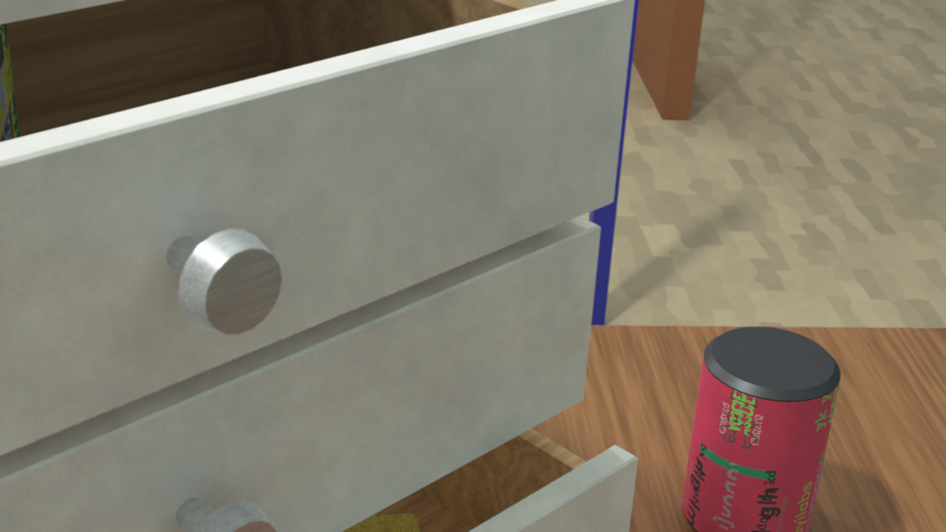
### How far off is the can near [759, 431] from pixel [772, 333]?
The 3D distance between pixel [772, 333] and the can near [759, 431] comes to 6.8 centimetres.

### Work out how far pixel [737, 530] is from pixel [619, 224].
Pixel [619, 224] lies at a distance from pixel [737, 530] of about 192.1 centimetres.

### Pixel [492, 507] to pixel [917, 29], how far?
The Euclidean distance from pixel [492, 507] to pixel [917, 29] measures 362.7 centimetres.

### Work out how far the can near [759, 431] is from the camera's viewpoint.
The distance between the lens and the can near [759, 431] is 71.4 centimetres.

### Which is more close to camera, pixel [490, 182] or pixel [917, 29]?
In the depth comparison of pixel [490, 182] and pixel [917, 29], the closer one is pixel [490, 182].

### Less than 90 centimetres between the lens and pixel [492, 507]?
Yes.

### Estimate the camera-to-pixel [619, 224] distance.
Seen from the camera, pixel [619, 224] lies at a depth of 264.8 centimetres.

